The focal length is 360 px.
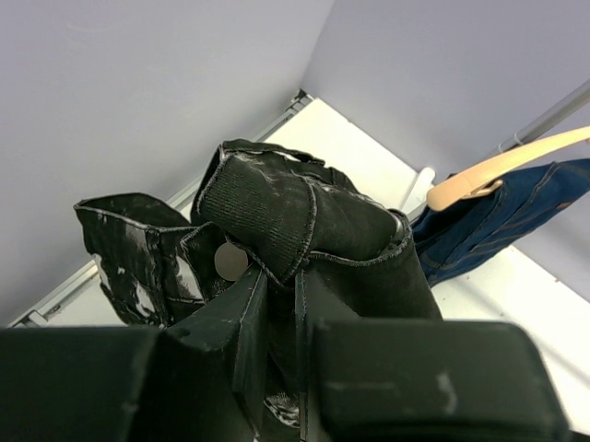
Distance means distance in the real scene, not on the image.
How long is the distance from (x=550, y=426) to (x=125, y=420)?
0.119ft

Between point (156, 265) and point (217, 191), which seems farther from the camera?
point (156, 265)

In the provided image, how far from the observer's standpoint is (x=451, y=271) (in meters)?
0.56

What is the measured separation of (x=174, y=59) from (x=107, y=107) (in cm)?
9.1

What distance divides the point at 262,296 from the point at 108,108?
0.33 metres

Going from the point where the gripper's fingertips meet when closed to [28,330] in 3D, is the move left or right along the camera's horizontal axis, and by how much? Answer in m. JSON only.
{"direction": "left", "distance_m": 0.020}

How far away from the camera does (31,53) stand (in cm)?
25.9

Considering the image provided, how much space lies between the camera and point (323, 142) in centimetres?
72.5

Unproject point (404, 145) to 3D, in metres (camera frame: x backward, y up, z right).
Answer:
(-0.730, 0.165, 0.217)

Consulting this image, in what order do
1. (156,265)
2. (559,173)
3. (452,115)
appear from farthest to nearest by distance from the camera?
(452,115) > (559,173) > (156,265)

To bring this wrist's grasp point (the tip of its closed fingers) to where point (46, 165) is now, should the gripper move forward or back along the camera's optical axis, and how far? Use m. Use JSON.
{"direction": "forward", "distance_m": 0.187}

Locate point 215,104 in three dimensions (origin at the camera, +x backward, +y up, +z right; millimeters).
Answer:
(-524, 177, -120)

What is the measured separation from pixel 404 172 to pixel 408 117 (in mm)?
120

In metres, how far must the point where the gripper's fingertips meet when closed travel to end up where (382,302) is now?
0.05

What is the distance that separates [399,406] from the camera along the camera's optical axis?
30mm

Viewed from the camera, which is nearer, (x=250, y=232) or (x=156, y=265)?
(x=250, y=232)

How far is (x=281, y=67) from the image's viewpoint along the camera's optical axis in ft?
2.06

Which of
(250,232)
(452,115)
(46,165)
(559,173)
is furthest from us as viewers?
(452,115)

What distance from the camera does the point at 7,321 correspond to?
42.9 cm

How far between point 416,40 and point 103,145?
49.1cm

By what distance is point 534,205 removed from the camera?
1.446 feet

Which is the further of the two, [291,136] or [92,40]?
[291,136]

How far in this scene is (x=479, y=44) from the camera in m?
0.53

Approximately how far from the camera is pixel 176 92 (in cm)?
42.9

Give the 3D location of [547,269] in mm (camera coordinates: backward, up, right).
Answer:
(-744, -91, 522)

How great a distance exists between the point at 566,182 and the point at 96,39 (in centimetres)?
52.3

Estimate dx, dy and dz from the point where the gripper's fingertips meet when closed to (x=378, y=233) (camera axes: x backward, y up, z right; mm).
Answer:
(-5, 13, 40)
